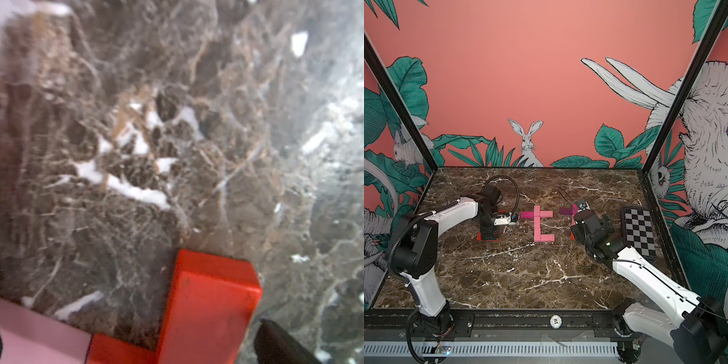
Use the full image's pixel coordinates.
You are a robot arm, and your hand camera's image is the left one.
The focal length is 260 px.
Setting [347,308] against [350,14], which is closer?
[350,14]

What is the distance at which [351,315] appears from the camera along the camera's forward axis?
12.4cm

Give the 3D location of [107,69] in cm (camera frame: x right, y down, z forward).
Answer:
(-2.5, -3.5, 8.6)

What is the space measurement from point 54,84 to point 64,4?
2.3cm

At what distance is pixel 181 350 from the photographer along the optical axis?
111mm

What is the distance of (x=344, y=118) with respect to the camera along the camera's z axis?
0.095 m

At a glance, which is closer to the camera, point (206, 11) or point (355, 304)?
point (206, 11)

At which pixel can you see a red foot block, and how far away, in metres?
[205,321], 0.106 metres

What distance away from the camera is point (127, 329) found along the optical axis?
129mm

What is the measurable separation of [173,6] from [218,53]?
1.9cm

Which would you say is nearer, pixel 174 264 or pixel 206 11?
pixel 206 11

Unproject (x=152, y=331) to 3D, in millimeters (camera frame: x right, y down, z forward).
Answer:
(-16, 69, 129)

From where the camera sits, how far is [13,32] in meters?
0.080

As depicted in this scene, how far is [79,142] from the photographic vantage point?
0.308ft

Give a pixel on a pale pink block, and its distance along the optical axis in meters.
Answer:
(38, 344), 0.112 meters

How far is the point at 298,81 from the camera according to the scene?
0.090 metres

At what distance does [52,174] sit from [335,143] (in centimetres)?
10.0

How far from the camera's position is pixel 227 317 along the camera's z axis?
0.344 ft

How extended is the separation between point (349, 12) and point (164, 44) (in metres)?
0.051
